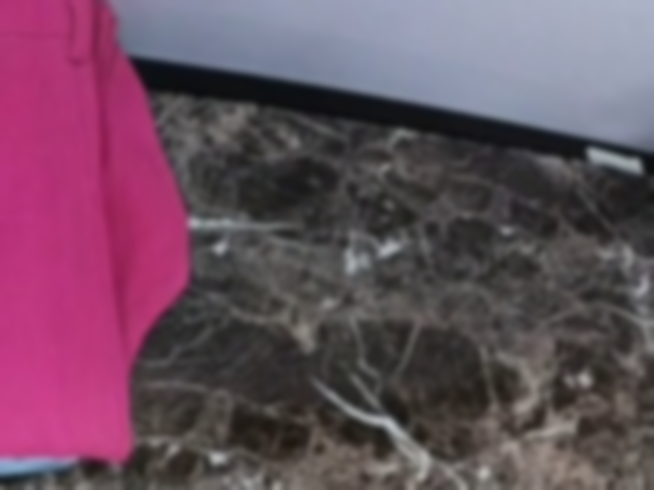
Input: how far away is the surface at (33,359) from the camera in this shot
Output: 295 mm from the camera.
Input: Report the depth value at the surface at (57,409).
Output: The camera is 294 mm from the surface at (57,409).
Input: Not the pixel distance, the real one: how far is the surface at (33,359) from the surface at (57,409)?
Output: The distance is about 21 mm.
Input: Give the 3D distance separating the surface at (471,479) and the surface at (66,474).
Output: Straight line: 220 mm.
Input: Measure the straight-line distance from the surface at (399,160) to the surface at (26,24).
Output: Straight line: 248 mm.
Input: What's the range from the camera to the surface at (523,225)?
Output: About 531 mm.
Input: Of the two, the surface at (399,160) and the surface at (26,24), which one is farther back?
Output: I'd go with the surface at (399,160).
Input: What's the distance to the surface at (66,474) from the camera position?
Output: I'd estimate 340 mm.
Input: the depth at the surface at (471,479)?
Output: Maybe 431 mm.
